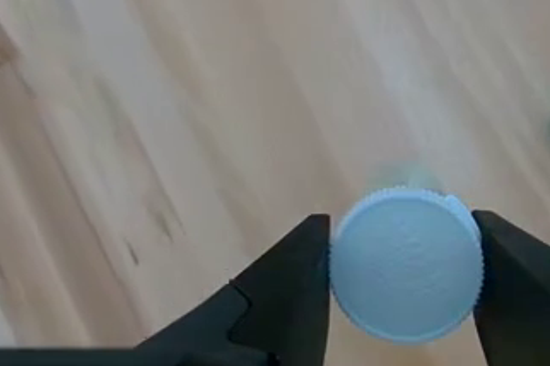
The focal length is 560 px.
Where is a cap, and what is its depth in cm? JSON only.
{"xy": [409, 240], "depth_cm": 9.2}
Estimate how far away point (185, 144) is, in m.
0.363
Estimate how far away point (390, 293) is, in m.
0.091
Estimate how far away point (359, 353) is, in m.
0.207
